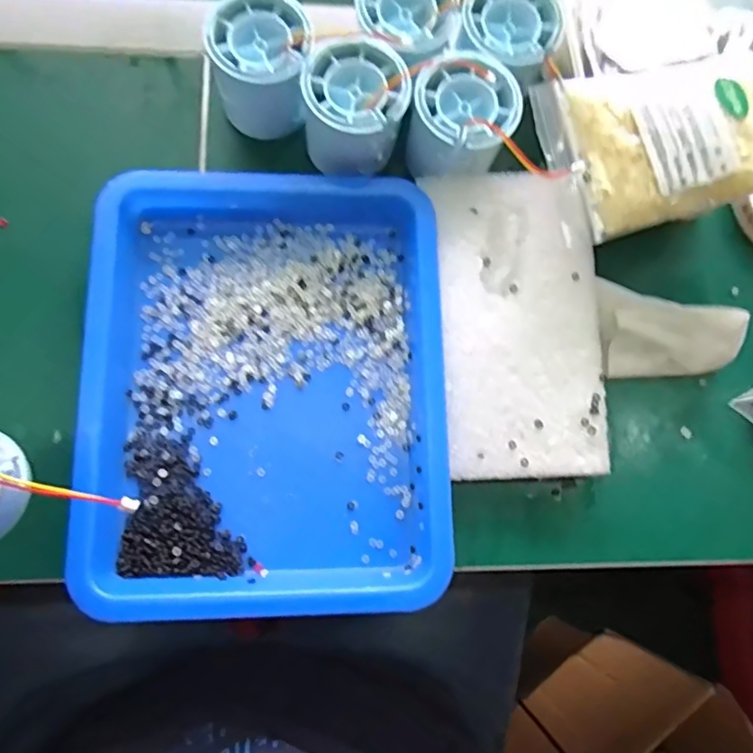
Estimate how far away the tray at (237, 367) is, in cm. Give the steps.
Opposite edges: (260, 173), (260, 619)
Actual size ≈ 22.5 cm
Size in the image = 619 - 173 = 446 px
Focal length ≈ 580 px
Distance from the camera = focal length · actual size / size in the image = 580 · 22.5 / 446 = 29.3 cm
